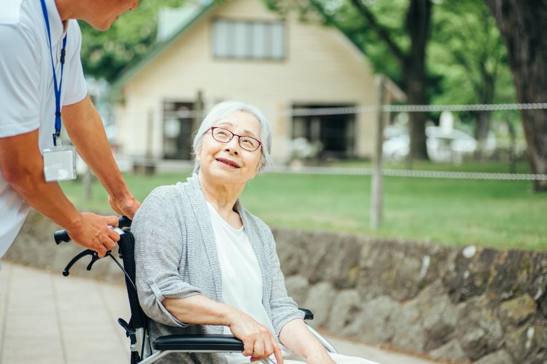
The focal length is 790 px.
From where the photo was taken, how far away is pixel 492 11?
8820mm

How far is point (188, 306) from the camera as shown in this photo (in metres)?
2.50

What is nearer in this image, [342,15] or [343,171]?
[343,171]

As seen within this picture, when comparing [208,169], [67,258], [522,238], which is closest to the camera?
[208,169]

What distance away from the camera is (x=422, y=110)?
6617mm

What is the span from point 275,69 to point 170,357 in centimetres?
2376

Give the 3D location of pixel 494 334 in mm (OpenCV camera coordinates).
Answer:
(1408, 972, 5070)

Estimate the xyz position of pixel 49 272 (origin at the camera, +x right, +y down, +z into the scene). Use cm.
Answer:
(-245, 99, 868)

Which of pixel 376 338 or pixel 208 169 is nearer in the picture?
pixel 208 169

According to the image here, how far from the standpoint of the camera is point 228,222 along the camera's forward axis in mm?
2859

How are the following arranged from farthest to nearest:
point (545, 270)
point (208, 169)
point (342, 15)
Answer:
point (342, 15) → point (545, 270) → point (208, 169)

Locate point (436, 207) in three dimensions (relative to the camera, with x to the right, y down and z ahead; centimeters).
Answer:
(176, 28, 859)

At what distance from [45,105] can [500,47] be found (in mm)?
29208

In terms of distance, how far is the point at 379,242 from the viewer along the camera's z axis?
19.3 ft

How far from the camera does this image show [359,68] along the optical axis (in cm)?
2616

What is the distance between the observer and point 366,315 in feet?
19.1

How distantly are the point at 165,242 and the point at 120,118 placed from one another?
2460cm

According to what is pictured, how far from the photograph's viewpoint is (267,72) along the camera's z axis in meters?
26.0

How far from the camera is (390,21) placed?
1081 inches

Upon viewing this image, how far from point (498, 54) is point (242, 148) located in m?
29.4

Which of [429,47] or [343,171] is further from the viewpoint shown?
[429,47]

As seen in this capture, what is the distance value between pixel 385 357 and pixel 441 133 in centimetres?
3183

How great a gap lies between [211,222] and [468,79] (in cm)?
3499
